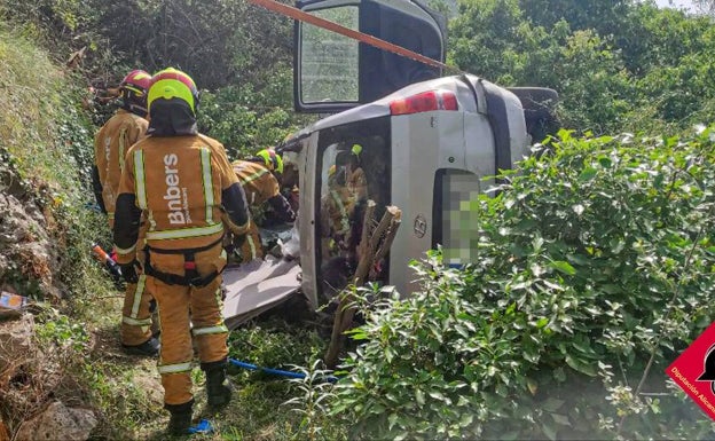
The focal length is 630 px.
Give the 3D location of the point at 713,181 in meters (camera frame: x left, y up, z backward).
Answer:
(-1.62, 0.18, -2.86)

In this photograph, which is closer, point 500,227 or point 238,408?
point 500,227

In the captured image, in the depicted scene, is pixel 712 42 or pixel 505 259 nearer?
pixel 505 259

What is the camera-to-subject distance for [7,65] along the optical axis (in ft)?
18.2

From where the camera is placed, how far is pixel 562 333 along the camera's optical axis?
241 centimetres

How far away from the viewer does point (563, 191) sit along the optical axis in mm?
2850

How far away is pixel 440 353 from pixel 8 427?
2021 millimetres

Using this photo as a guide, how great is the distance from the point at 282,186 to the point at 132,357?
9.65ft

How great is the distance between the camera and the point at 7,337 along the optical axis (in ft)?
10.4

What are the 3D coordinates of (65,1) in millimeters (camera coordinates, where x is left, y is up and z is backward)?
(3756, 2819, -8070)

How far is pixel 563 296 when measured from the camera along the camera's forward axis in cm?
245

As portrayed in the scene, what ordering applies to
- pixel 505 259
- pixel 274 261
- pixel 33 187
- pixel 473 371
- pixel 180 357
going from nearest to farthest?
1. pixel 473 371
2. pixel 505 259
3. pixel 180 357
4. pixel 33 187
5. pixel 274 261

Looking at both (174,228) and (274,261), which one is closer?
(174,228)

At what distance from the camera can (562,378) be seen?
7.72ft

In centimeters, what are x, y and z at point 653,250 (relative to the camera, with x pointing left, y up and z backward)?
(-123, -12, -259)

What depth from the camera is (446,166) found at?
144 inches

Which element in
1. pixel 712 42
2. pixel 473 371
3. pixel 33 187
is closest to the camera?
pixel 473 371

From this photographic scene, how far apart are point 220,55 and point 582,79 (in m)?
5.14

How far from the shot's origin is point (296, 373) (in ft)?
12.5

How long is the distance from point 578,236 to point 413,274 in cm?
123

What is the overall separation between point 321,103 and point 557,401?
3.67 meters

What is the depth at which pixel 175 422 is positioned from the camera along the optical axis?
130 inches

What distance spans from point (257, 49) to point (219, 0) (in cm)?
94
